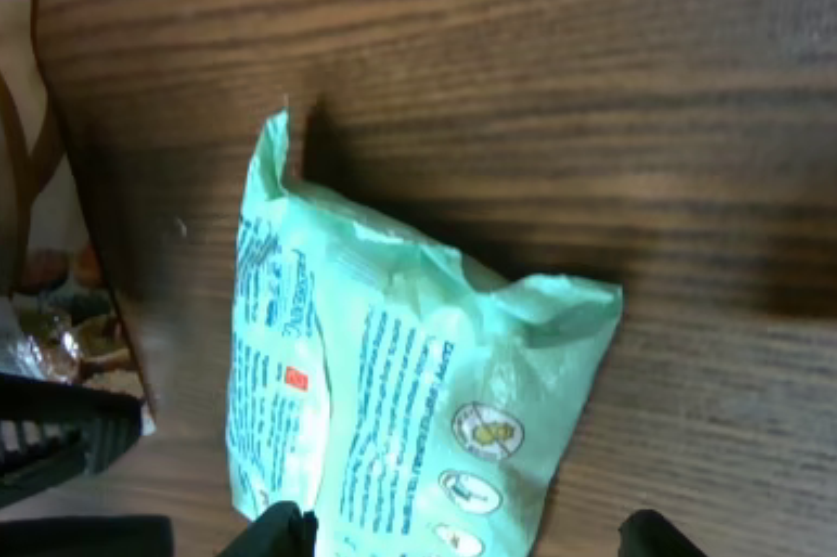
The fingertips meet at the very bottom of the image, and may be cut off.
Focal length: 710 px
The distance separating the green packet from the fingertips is 3.5 cm.
